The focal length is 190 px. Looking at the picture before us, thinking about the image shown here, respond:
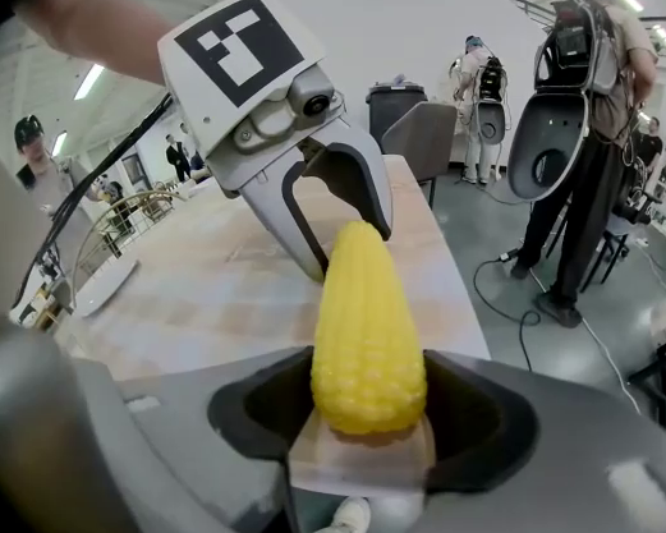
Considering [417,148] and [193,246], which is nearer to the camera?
[193,246]

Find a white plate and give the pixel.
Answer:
[105,289]

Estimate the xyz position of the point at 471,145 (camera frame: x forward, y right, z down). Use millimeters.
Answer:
(1583, 1509, -1382)

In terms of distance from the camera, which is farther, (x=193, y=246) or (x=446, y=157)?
(x=446, y=157)

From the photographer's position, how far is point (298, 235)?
0.438 ft

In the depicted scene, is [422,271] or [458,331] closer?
[458,331]

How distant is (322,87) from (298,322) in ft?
0.529

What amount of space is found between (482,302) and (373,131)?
5.993 ft

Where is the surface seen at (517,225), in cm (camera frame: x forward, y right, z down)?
(112.2, 148.8, -32.6)

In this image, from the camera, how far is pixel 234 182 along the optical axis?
0.370ft

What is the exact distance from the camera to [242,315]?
16.4cm

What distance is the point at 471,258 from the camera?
3.282ft

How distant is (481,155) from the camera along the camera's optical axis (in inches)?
62.74

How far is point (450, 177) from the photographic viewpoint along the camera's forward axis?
2.017 meters

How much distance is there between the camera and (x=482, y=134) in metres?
1.410

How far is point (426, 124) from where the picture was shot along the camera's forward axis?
66.0cm

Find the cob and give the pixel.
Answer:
[363, 332]

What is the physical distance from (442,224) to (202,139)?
1552 millimetres

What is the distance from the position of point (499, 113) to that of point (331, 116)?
244.7cm
